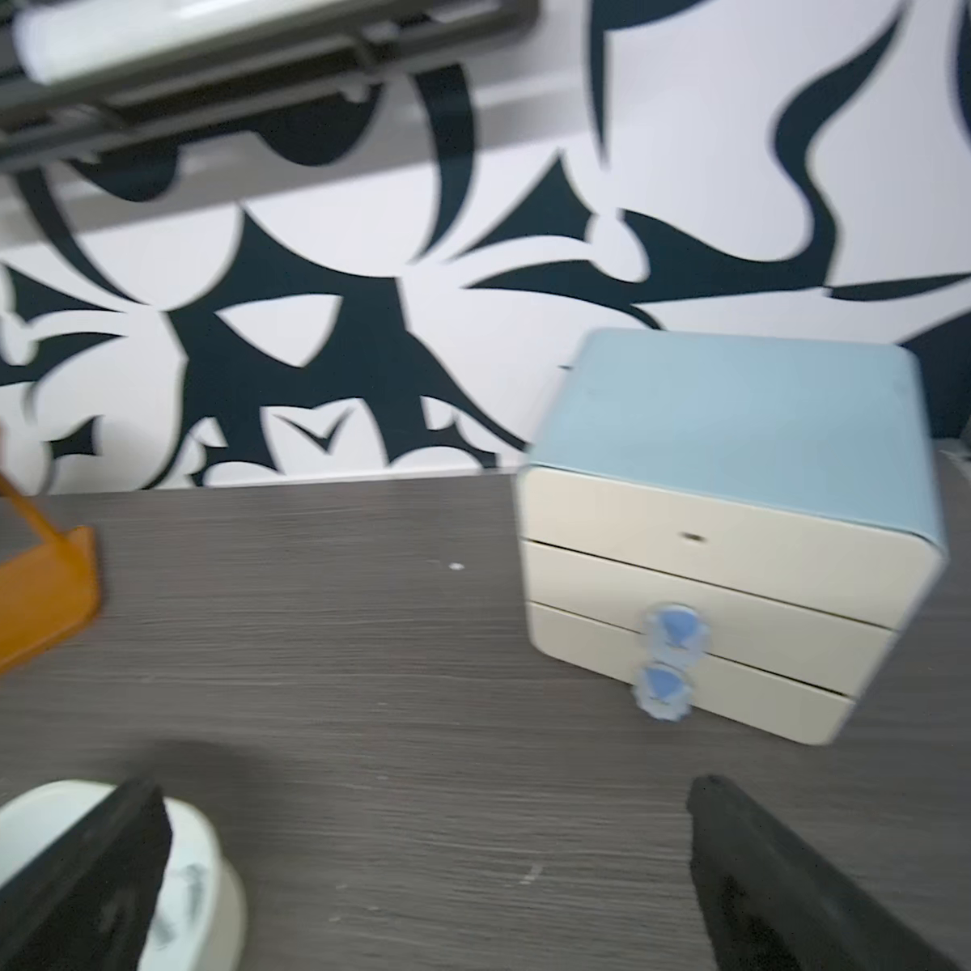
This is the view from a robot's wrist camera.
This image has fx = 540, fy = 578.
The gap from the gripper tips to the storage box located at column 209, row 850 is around 23.8 cm.
